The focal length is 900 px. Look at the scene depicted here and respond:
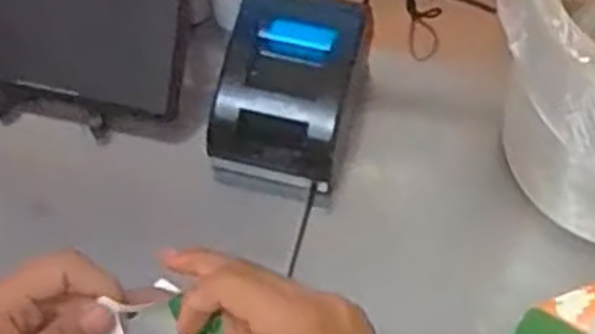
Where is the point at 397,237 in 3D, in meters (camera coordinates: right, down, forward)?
(0.104, 0.074, 0.931)

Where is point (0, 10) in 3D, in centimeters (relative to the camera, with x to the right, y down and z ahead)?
(-26.8, -14.1, 82.6)

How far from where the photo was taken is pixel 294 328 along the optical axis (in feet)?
1.354

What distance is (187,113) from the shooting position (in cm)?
83.2

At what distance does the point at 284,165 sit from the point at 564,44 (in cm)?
28.3

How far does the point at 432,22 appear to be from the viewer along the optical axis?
90.2 cm

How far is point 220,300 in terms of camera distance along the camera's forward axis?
0.429m

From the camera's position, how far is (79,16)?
2.664ft

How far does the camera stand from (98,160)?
3.092 feet

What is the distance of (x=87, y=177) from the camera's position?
0.944m

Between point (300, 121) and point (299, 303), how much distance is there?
0.362 meters

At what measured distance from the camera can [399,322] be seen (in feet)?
2.904

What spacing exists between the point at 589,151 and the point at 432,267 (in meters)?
0.293

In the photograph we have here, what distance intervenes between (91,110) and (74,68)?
4.2cm

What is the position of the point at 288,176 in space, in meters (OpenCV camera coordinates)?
(-0.008, 0.009, 0.784)

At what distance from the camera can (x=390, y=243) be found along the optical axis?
3.068 feet

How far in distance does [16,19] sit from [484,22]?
43.5cm

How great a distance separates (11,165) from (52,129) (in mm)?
57
